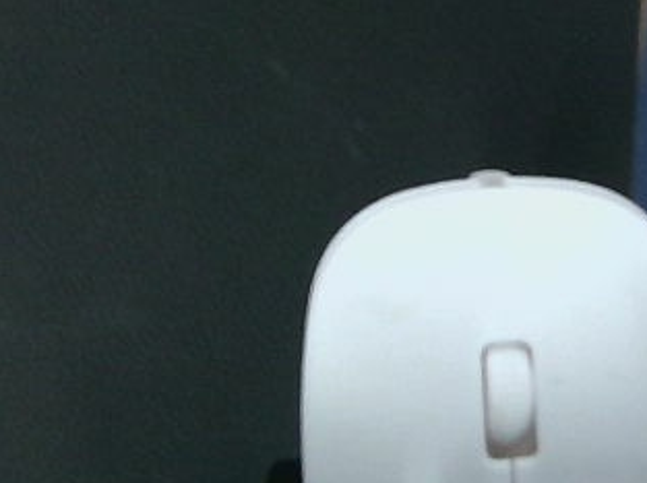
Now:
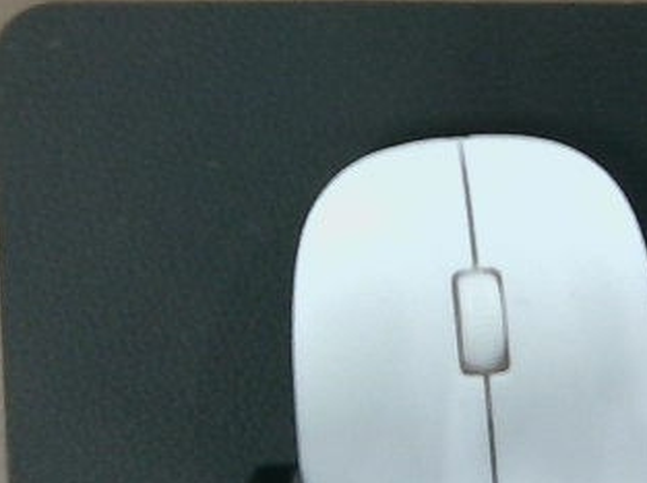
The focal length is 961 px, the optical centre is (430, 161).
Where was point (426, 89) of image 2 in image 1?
out of view
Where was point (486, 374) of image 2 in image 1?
moved
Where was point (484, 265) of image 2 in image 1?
moved
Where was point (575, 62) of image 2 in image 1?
out of view
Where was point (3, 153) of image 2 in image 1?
out of view
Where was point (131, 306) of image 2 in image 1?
out of view
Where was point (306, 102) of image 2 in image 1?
out of view
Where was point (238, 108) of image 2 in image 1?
out of view
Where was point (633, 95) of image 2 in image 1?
out of view
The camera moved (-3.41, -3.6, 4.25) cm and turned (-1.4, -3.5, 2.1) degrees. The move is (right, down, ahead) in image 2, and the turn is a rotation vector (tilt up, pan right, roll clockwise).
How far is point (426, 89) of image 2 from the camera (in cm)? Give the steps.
In image 1: out of view, so can't triangulate
Estimated depth ≈ 16.2 cm
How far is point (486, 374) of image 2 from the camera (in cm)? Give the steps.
In image 1: it moved, so can't triangulate
Estimated depth ≈ 14.8 cm
